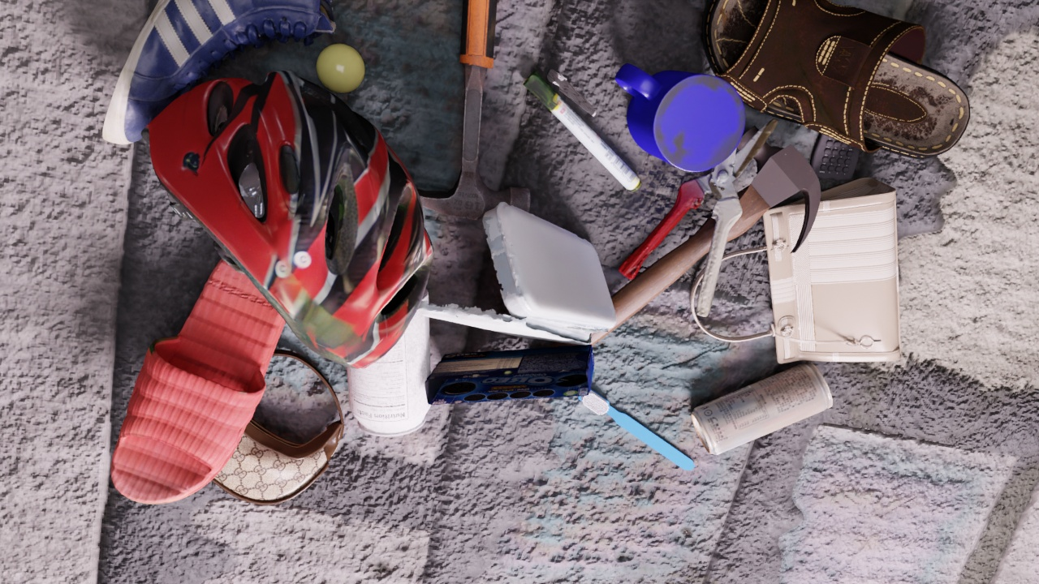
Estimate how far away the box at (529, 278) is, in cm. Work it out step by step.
Opposite edges: (423, 307), (614, 307)
Real size parallel to the image plane ≈ 16.6 cm
Size in pixels = 614 - 423 = 191 px
Focal length ≈ 740 px
Distance from the camera = focal length × real size / size in pixels = 740 × 16.6 / 191 = 64.3 cm
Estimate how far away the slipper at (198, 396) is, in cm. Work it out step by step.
Opposite edges: (246, 276), (141, 503)
Real size parallel to the image plane ≈ 21.9 cm
Size in pixels = √((246 - 141)² + (503 - 276)²) = 250 px
Distance from the camera = focal length × real size / size in pixels = 740 × 21.9 / 250 = 64.8 cm
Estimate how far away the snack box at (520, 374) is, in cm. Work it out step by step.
Opposite edges: (427, 378), (593, 370)
Real size parallel to the image plane ≈ 15.7 cm
Size in pixels = √((593 - 427)² + (378 - 370)²) = 166 px
Distance from the camera = focal length × real size / size in pixels = 740 × 15.7 / 166 = 70.0 cm
